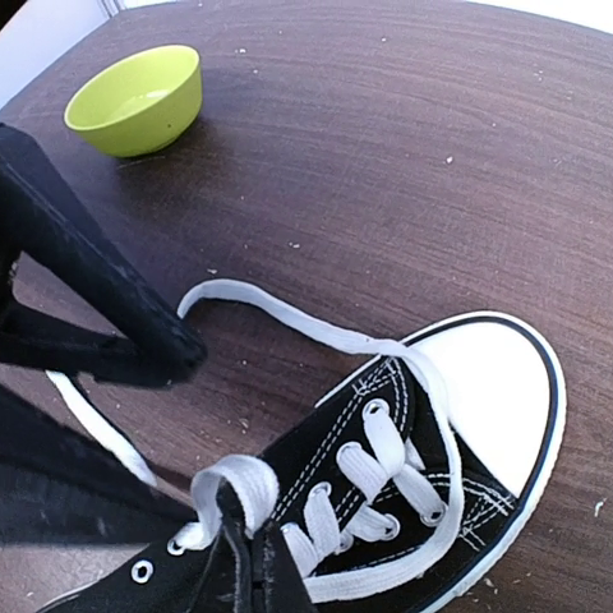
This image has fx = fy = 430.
what in-plane offset gets the end effector aligned with the lime green bowl near <134, 96> in the wrist cam view
Roughly is fine. Spell it out. left by ten centimetres; up by twelve centimetres
Exercise: find the lateral displacement from the fingertips to the black sneaker near <396, 494>. Roughly is fine. Spell it out. right by five centimetres
Report the distance the black sneaker near <396, 494> lies ahead of the fingertips along the gripper's heading. Roughly is fine. Spell it out. three centimetres
I need the approach-axis distance from the fingertips to the lime green bowl near <134, 96>. Roughly is fine. Spell it out. thirty-two centimetres
